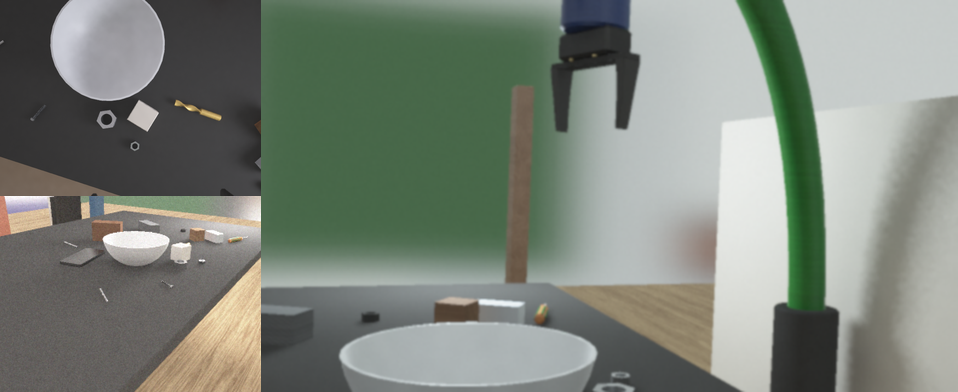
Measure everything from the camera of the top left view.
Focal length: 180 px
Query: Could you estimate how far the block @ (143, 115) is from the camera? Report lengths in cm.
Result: roughly 31.5 cm
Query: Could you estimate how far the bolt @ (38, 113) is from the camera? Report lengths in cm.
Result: roughly 36.5 cm
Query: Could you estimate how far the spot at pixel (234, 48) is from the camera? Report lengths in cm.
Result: roughly 34.2 cm
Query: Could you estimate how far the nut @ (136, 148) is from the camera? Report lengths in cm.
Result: roughly 35.4 cm
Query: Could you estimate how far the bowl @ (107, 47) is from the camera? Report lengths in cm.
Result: roughly 35.5 cm
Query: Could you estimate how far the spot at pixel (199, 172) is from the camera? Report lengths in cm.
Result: roughly 35.2 cm
